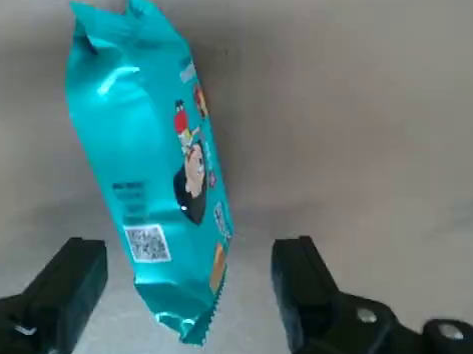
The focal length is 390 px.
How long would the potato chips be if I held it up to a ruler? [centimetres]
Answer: 12.2 cm or so.
